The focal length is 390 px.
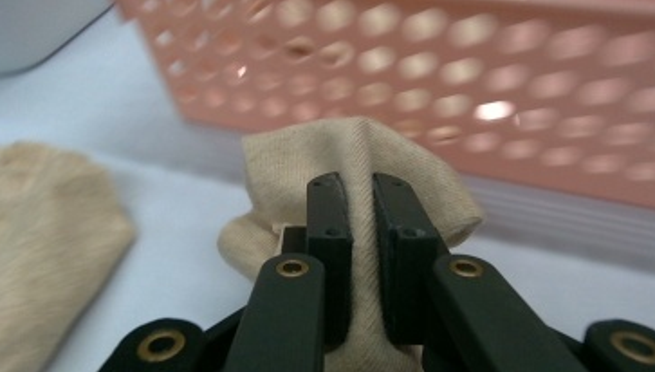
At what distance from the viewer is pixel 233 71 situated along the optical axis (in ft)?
0.542

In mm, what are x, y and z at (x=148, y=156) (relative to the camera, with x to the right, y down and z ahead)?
(-87, -15, 191)

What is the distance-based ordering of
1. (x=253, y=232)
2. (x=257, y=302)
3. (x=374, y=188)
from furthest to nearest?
(x=253, y=232) → (x=374, y=188) → (x=257, y=302)

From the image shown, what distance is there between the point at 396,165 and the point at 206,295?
8.9 centimetres

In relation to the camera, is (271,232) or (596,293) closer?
(271,232)

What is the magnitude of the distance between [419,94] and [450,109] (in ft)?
0.043

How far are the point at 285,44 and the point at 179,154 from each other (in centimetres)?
8.1

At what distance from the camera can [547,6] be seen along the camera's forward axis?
0.110 m

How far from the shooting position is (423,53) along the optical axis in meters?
0.134

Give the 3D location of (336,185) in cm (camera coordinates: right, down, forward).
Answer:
(0.2, 0.0, 8.8)

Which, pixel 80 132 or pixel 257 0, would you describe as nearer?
pixel 257 0

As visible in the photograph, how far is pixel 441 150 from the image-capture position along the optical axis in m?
0.167

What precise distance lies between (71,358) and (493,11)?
6.90 inches

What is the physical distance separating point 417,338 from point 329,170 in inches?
1.69

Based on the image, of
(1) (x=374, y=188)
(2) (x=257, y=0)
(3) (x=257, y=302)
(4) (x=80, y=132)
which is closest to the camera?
(3) (x=257, y=302)

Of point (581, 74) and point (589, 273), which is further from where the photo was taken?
point (589, 273)

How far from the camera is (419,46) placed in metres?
0.132

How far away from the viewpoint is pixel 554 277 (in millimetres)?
144

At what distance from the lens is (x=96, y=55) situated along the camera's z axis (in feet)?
0.822

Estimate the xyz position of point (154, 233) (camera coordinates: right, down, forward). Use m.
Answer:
(-0.072, 0.020, 0.161)

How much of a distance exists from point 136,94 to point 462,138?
0.179m

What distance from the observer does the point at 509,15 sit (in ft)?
0.377

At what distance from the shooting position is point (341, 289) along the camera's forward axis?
72mm
